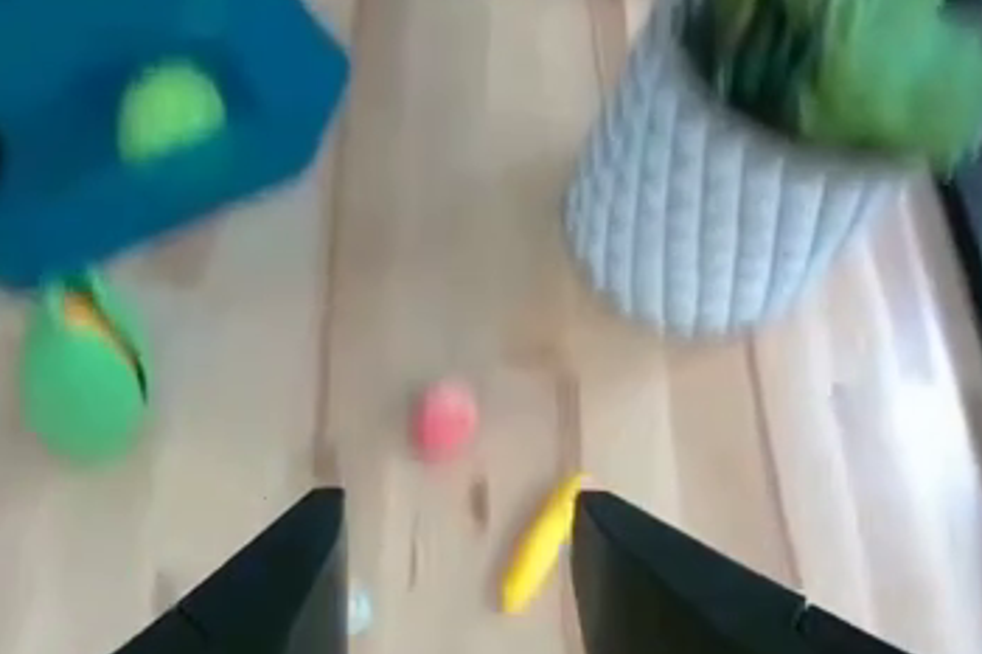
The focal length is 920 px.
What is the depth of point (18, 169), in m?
0.425
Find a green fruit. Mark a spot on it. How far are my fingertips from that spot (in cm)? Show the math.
Where the fingertips would meet: at (483, 526), depth ≈ 10.9 cm
Green fruit: at (85, 377), depth ≈ 31.0 cm
Ahead = object depth - fingertip depth = 31.0 - 10.9 = 20.1 cm
Right of the fingertips ≈ -11.6 cm
Down from the fingertips ≈ -1.6 cm
Distance = sqrt(ahead^2 + right^2 + down^2) = sqrt(20.1^2 + (-11.6)^2 + (-1.6)^2) = 23.3 cm
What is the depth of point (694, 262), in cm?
39.8
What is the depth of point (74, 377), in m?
0.309
